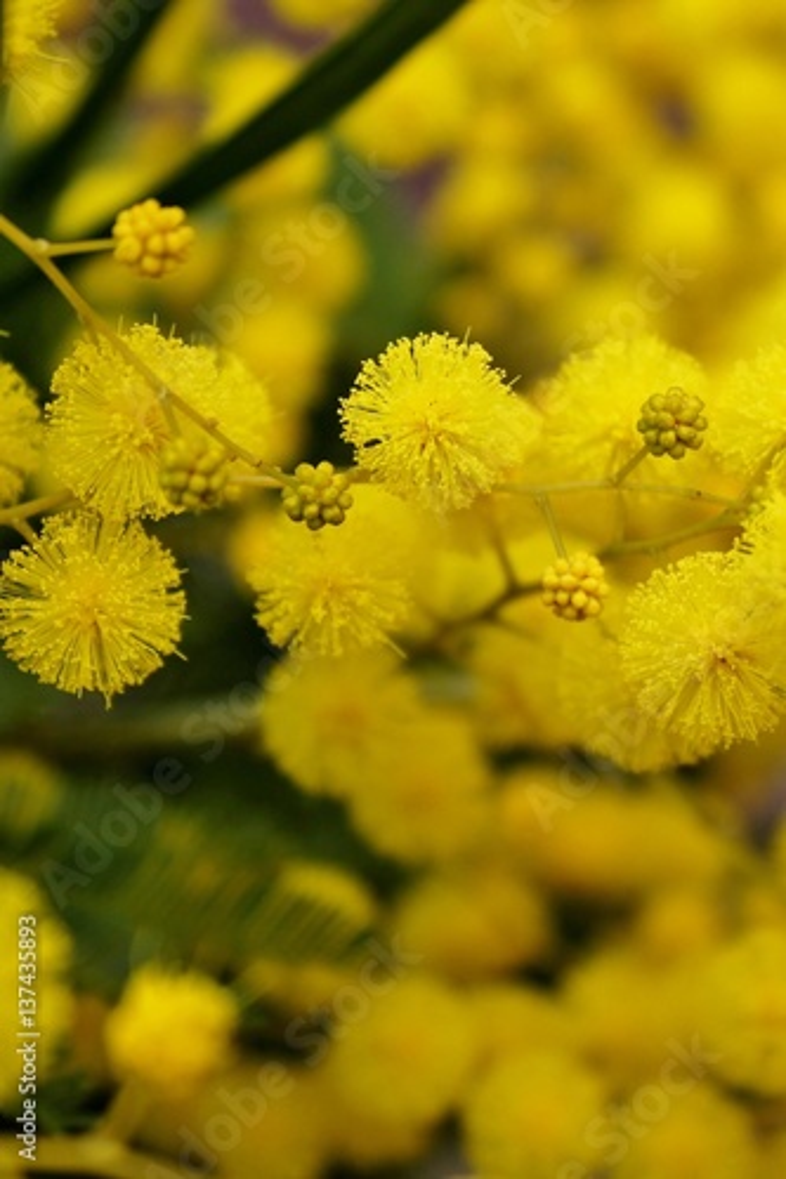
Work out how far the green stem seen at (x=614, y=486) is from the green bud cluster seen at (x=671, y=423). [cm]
Just about 1 cm.
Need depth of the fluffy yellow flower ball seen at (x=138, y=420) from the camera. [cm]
The fluffy yellow flower ball seen at (x=138, y=420) sits about 16 cm away.
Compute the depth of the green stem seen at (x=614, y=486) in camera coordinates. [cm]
It's roughly 16 cm from the lens.
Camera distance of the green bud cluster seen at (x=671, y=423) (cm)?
It's roughly 16 cm from the lens.
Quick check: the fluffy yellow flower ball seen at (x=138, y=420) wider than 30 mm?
No
